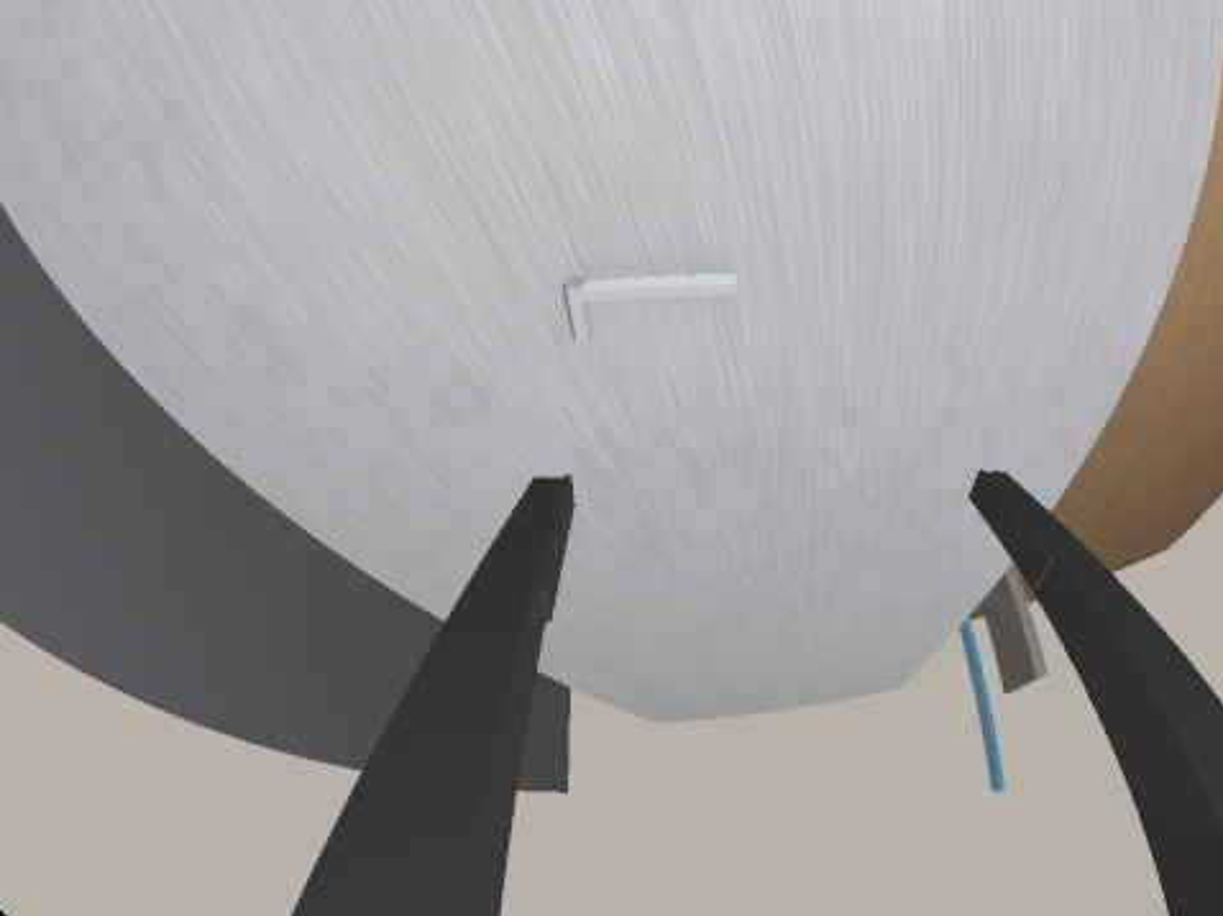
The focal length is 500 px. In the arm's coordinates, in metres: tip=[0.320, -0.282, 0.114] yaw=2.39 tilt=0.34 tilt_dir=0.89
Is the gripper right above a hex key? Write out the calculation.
Hex key: pixel (635, 287)
Going straight down, the gripper lands at: (738, 272)
Gap right in the picture ≈ -0.035 m
Gap up in the picture ≈ -0.002 m
Picture right, in the arm's axes = (cos(yaw), sin(yaw)) = (cos(2.39), sin(2.39)) = (-0.731, 0.683)
Picture up, in the arm's axes = (-sin(yaw), cos(yaw)) = (-0.683, -0.731)
Move = gap right × picture right + gap up × picture up = -0.035 × (-0.731, 0.683) + (-0.002) × (-0.683, -0.731) = (0.027, -0.022) m
Target = tip + move = (0.320, -0.282) + (0.027, -0.022) = (0.347, -0.304) m
Length of the move = √(0.027² + (-0.022)²) = 0.035 m
Lined up (within 0.02 m)? 0.035 ≥ 0.02, so no
